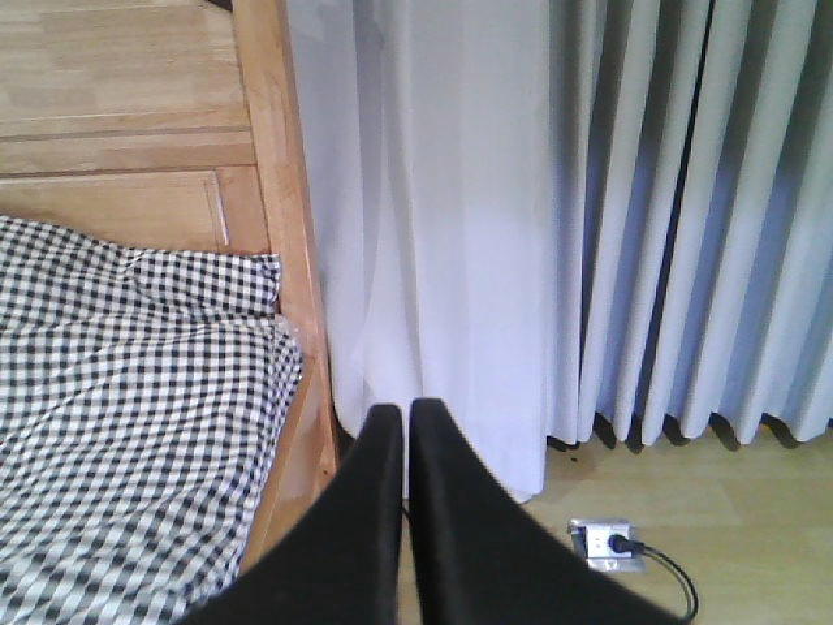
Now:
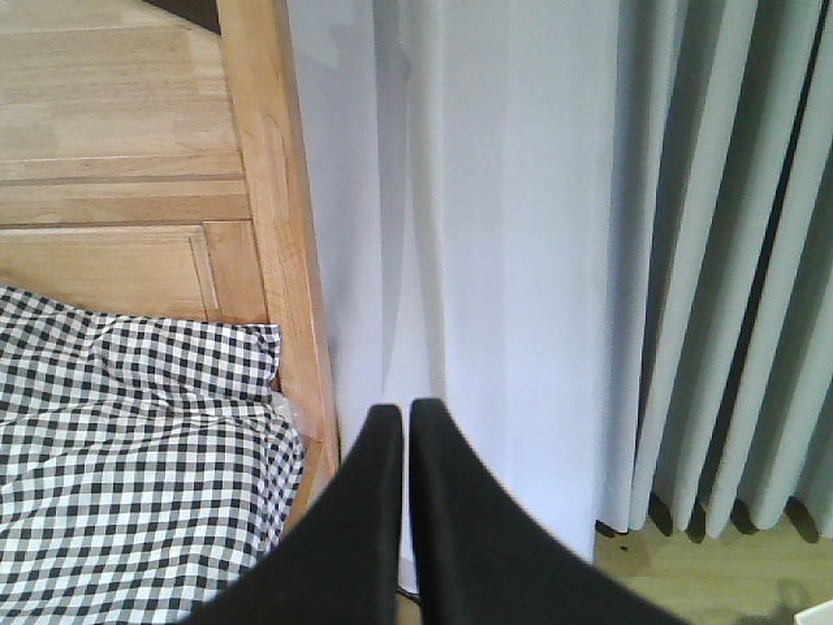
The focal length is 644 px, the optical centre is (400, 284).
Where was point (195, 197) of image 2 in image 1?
[210, 146]
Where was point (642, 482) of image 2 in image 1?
[586, 399]
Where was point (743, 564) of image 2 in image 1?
[674, 468]
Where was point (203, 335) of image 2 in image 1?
[216, 263]
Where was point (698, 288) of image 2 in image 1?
[627, 229]
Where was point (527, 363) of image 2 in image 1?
[485, 289]
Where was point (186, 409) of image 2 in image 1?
[205, 321]
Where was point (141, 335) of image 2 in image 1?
[165, 263]
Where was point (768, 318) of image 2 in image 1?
[683, 251]
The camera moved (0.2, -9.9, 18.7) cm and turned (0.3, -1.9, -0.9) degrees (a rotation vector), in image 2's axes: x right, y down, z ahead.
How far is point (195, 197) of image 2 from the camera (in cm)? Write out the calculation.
Same point in image 1: (210, 146)
Lens distortion: small
With the camera's turn undone = (210, 146) rotated by (-0.3, 1.9, 0.9) degrees = (235, 148)
Shift in y = 148 - 197 = -49 px
Pixels from centre = 148 - 284 = -136 px
Depth = (focal length · move down - pixels from centre · move ahead) / shift = (644 · (-9.9) - (-136) · 18.7) / (-49) = (-6375.6 - (-2543.2)) / (-49) = -3832.4 / (-49) = 78.2 cm
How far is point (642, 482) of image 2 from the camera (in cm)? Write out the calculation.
Same point in image 1: (586, 399)
Lens distortion: small
With the camera's turn undone = (586, 399) rotated by (-0.3, 1.9, 0.9) degrees = (608, 407)
Shift in y = 407 - 482 = -75 px
Pixels from centre = 407 - 284 = 123 px
Depth = (focal length · move down - pixels from centre · move ahead) / shift = (644 · (-9.9) - 123 · 18.7) / (-75) = (-6375.6 - 2300.1) / (-75) = -8675.7 / (-75) = 115.7 cm
